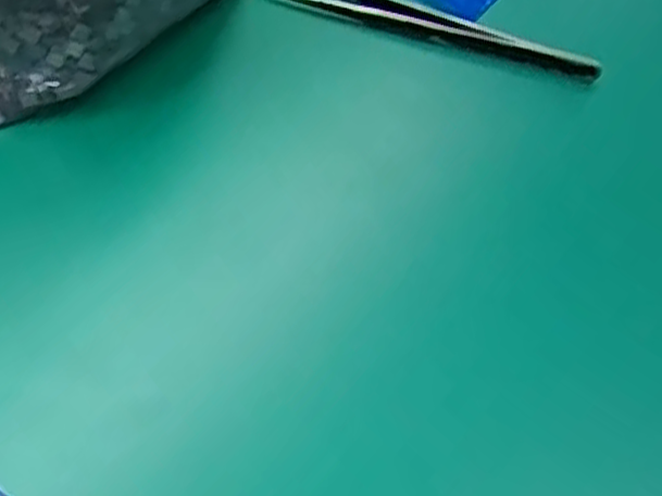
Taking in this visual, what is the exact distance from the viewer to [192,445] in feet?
2.11

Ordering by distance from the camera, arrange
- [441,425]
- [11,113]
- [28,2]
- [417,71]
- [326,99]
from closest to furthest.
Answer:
1. [28,2]
2. [11,113]
3. [417,71]
4. [326,99]
5. [441,425]

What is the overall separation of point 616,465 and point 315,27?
1.078 ft

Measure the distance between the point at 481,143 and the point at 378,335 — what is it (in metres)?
0.20

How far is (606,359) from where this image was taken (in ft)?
1.46

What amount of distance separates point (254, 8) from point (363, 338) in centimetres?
28.2

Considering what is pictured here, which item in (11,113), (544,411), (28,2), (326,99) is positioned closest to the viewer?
(28,2)

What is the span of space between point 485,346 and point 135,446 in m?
0.32

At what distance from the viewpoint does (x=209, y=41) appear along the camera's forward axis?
1.110 feet

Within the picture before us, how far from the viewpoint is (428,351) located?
0.53m

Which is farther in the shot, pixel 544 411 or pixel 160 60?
pixel 544 411

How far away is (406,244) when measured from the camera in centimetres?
48.4

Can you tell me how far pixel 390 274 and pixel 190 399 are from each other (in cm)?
21.6

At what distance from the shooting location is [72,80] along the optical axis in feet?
0.90

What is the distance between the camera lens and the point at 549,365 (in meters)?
0.48

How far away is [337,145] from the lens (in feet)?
1.35

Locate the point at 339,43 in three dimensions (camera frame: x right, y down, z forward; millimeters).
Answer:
(3, -83, 331)

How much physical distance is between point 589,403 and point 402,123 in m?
0.21

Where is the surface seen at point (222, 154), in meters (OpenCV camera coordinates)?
(-0.056, -0.048, 0.412)

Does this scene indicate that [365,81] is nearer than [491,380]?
Yes

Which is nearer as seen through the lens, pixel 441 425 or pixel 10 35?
pixel 10 35

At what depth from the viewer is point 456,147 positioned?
1.287 ft

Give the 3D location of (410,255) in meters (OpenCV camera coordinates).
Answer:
(0.048, 0.005, 0.491)
